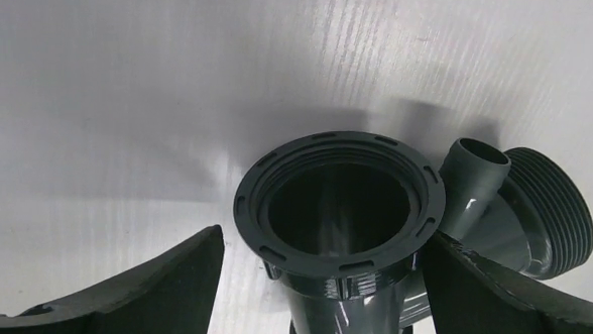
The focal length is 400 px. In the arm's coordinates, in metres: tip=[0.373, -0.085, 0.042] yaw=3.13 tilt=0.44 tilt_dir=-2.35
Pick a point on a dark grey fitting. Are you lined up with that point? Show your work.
Dark grey fitting: at (339, 210)
Where the gripper would land: (316, 235)
Offset right in the picture ~ 0.010 m
Offset up in the picture ~ 0.007 m
Picture right, in the arm's axes = (cos(yaw), sin(yaw)) = (cos(3.13), sin(3.13)) = (-1.000, 0.012)
Picture up, in the arm's axes = (-sin(yaw), cos(yaw)) = (-0.012, -1.000)
Move = offset right * picture right + offset up * picture up = 0.010 * (-1.000, 0.012) + 0.007 * (-0.012, -1.000) = (-0.010, -0.007) m
New position = tip + move = (0.373, -0.085) + (-0.010, -0.007) = (0.363, -0.092) m
Distance to move = sqrt((-0.010)**2 + (-0.007)**2) = 0.012 m
Lined up (within 0.02 m)? 0.012 < 0.02, so yes
